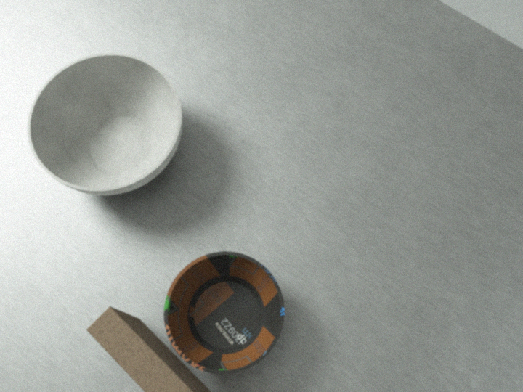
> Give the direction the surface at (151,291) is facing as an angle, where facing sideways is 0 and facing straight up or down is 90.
90°
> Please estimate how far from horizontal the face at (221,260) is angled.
66°
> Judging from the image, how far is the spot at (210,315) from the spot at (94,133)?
26 cm
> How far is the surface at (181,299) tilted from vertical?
30°
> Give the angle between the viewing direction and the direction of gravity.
19°
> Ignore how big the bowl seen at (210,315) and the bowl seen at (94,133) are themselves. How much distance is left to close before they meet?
10 cm
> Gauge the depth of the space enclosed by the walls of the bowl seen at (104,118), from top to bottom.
7 cm
